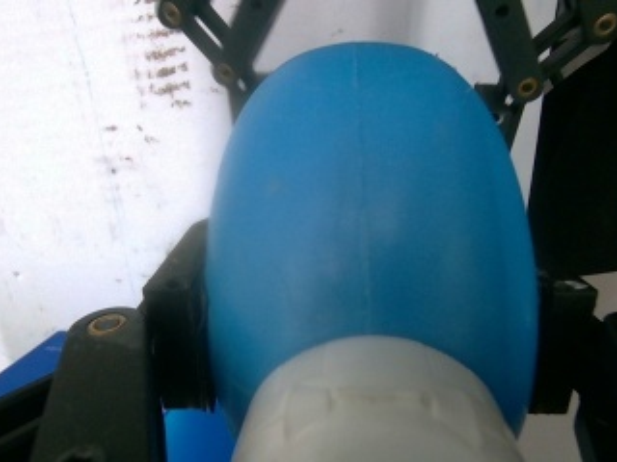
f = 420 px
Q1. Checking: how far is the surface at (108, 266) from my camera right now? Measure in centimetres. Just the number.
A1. 34.7

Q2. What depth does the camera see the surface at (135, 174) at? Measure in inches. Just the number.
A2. 12.3

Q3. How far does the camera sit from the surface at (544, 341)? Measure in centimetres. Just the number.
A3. 8.0

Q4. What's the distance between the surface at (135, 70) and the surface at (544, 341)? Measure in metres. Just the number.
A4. 0.293

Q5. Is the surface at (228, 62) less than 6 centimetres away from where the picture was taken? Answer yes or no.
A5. No

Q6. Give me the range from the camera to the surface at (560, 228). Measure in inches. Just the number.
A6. 15.1

